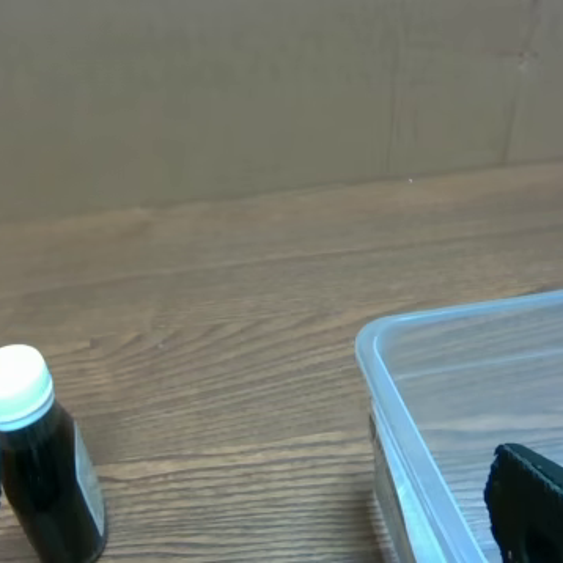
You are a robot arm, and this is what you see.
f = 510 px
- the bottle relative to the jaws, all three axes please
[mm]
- Expressed in the hand's own frame, the displacement to the bottle is 79 mm to the left, 92 mm down and 81 mm forward.
